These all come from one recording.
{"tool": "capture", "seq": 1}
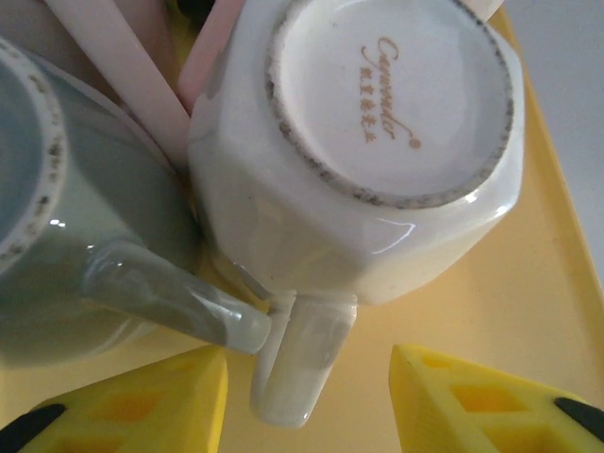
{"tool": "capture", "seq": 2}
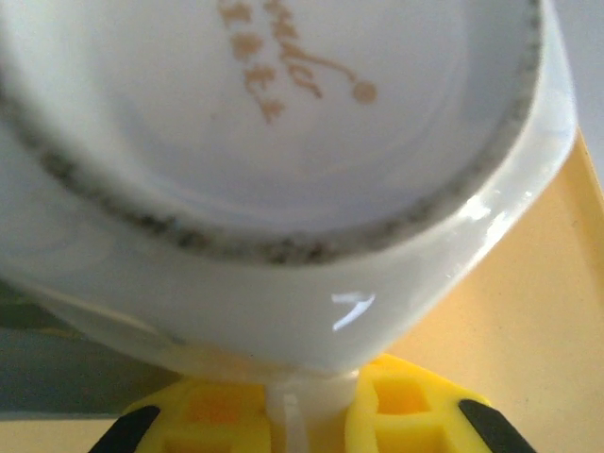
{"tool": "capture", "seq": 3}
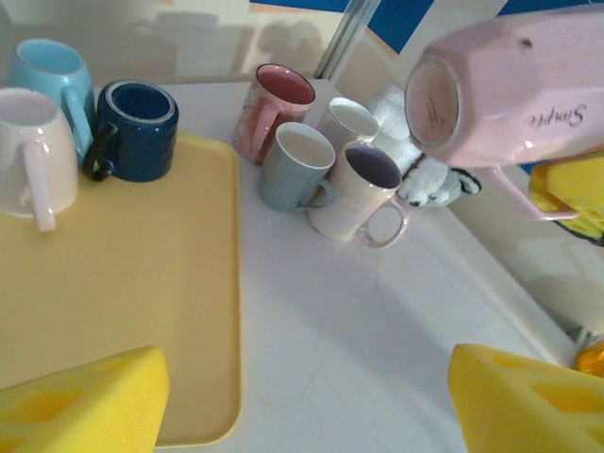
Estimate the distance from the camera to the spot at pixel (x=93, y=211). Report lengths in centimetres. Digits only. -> 39.6
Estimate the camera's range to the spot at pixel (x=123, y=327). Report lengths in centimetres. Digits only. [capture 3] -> 33.9
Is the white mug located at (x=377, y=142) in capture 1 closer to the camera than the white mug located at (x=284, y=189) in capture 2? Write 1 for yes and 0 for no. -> 0
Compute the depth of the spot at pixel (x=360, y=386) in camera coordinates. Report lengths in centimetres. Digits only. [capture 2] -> 6.9
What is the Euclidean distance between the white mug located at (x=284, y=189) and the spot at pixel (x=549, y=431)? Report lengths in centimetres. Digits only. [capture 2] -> 16.7
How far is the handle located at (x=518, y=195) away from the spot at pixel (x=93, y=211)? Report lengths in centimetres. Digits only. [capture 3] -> 39.4
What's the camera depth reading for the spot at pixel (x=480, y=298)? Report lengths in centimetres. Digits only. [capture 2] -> 14.7
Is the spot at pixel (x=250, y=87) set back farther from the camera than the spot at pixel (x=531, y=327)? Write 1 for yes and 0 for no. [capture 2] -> 0
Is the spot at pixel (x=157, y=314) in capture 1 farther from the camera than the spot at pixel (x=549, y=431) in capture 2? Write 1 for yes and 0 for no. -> 0
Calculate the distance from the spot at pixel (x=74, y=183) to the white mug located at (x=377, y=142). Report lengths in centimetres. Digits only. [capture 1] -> 5.2
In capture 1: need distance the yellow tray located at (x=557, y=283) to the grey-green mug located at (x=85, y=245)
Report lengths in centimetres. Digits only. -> 21.0
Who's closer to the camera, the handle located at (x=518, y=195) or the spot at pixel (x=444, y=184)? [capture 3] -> handle located at (x=518, y=195)
